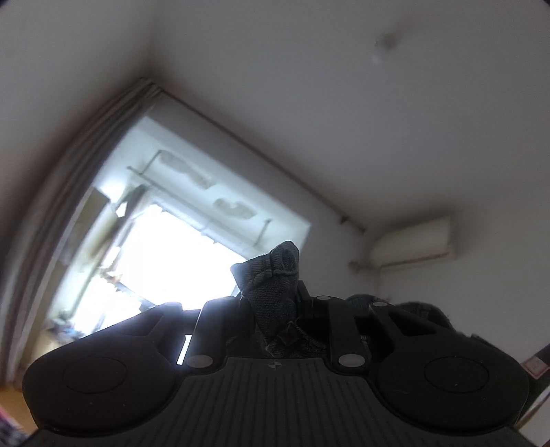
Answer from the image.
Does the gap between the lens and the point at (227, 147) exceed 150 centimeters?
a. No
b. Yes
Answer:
b
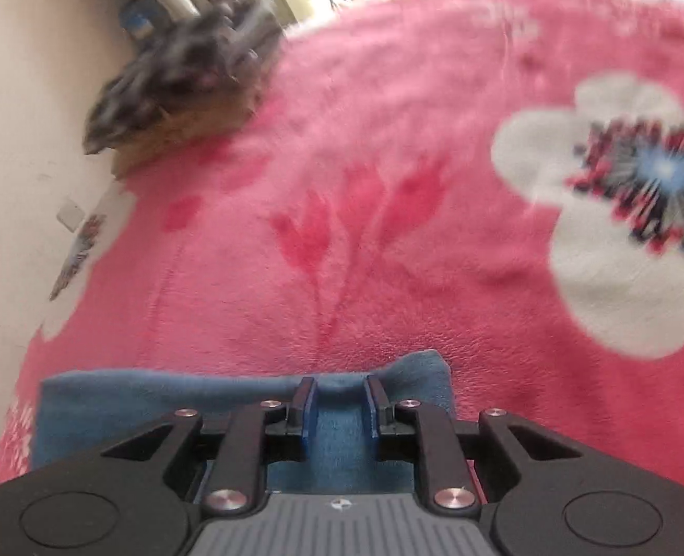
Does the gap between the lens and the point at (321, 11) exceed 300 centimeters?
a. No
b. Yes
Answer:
a
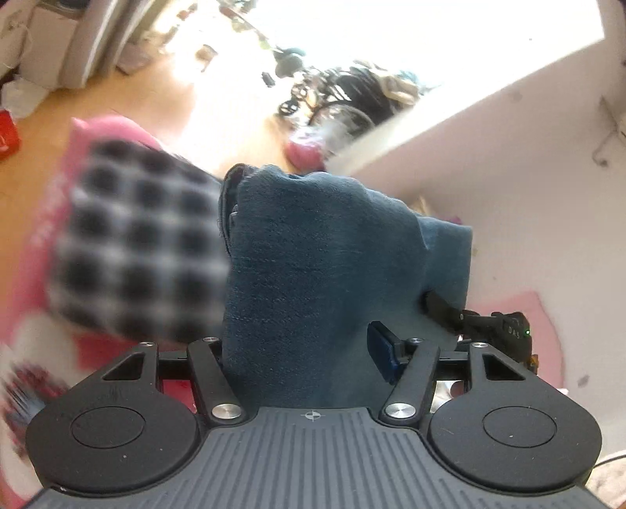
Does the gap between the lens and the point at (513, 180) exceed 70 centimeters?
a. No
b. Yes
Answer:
b
